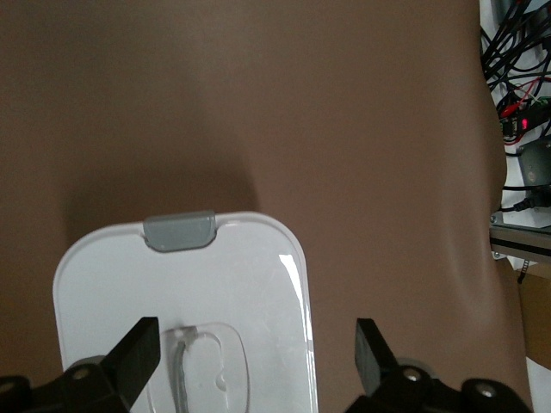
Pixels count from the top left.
Next: overall length of the grey clip. -> about 6.2 cm
Quick check: width of the grey clip? -> about 3.2 cm
